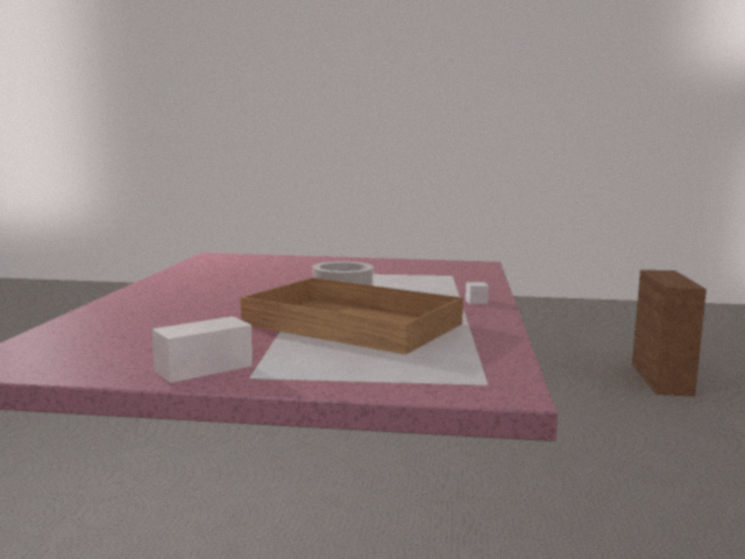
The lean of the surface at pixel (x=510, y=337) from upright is 90 deg.
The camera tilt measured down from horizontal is 11 deg.
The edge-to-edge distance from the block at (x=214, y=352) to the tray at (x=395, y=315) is 0.111 metres.
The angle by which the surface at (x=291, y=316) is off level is 90 deg.
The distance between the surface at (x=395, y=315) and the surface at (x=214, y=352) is 0.324 metres.
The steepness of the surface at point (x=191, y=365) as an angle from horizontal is 90 deg.
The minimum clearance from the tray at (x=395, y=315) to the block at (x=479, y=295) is 0.118 metres.
